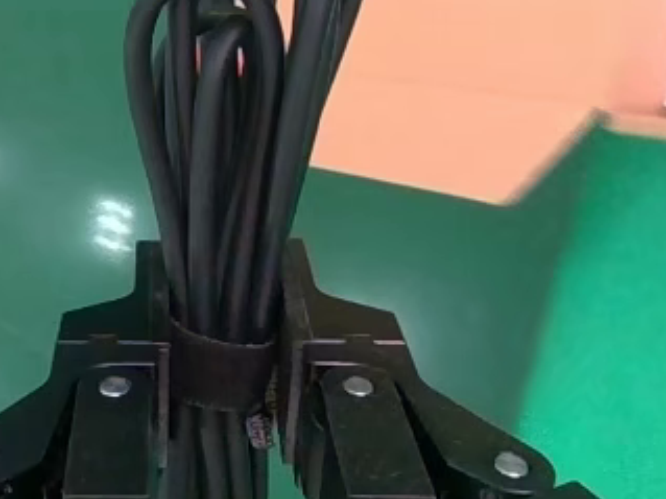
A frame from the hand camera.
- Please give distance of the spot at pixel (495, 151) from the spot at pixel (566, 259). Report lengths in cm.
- 5.8 centimeters
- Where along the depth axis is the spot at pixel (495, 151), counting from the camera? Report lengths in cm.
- 43.2 centimeters
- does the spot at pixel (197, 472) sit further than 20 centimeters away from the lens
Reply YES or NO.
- NO
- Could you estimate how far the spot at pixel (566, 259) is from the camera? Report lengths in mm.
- 430 millimeters
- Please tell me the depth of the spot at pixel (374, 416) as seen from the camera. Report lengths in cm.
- 11.8 centimeters
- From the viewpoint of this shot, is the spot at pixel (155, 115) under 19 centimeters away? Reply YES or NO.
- YES
